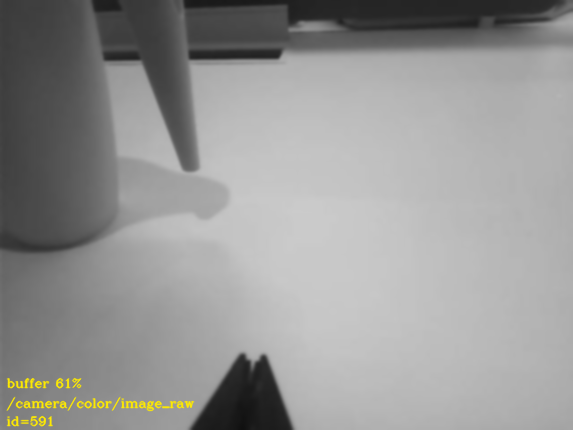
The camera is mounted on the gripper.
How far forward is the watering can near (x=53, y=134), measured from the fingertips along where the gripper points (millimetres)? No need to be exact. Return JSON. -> {"result_mm": 183}
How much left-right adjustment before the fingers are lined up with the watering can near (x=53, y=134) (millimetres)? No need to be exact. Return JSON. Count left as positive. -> {"left_mm": 146}
